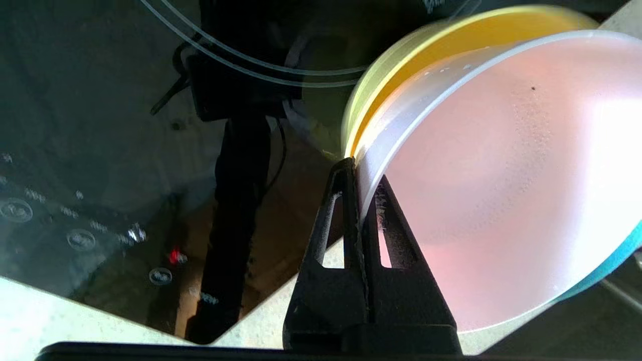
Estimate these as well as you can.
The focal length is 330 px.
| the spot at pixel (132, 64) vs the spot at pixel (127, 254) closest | spot at pixel (132, 64) |
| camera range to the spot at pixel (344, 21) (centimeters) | 15.0 |
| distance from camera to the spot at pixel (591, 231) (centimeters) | 13.7 |
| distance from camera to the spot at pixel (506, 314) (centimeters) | 14.9 |
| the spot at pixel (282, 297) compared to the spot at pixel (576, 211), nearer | spot at pixel (576, 211) |
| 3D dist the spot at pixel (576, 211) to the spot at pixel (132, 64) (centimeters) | 20.3 |
